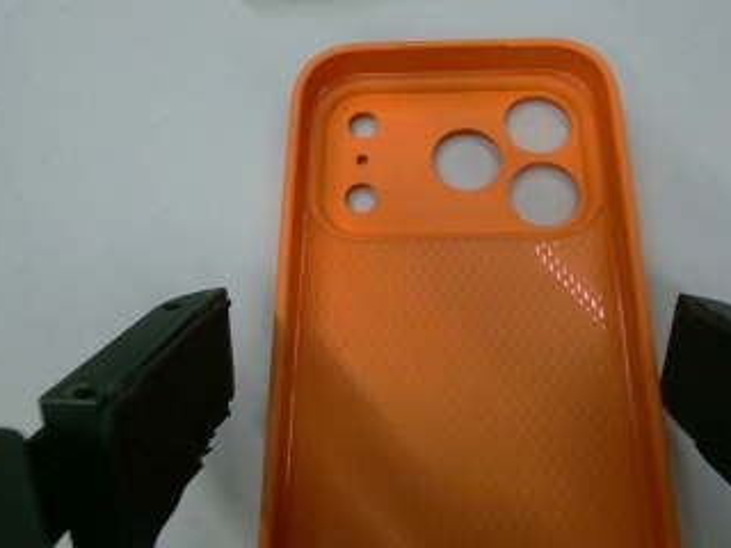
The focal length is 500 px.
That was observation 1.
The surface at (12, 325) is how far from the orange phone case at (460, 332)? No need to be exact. Around 4 in
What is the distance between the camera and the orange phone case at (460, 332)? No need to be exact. Around 4 in
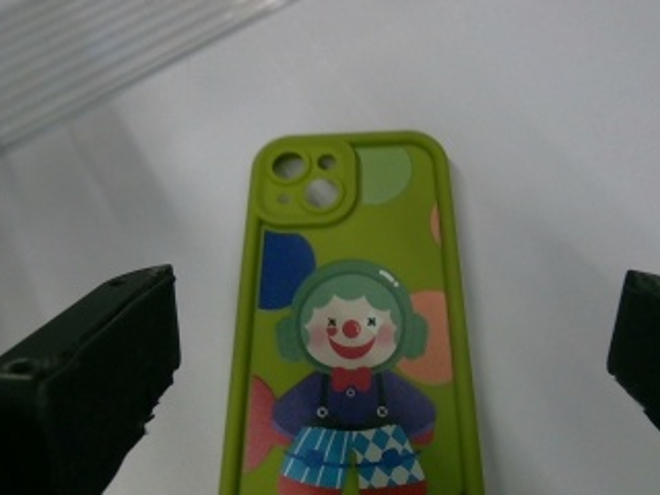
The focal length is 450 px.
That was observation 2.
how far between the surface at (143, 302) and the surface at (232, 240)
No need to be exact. Around 4 in
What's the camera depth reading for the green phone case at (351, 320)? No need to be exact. Around 6 in
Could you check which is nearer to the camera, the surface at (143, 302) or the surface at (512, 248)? The surface at (143, 302)
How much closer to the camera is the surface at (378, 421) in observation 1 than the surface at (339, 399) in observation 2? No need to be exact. 2 in
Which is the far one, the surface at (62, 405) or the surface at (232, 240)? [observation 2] The surface at (232, 240)
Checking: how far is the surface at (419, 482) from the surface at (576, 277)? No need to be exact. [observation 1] Around 2 in
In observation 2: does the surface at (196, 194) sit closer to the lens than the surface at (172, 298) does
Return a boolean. False
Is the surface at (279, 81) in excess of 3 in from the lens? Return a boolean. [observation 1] True
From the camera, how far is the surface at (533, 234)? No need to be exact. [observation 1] Around 4 in
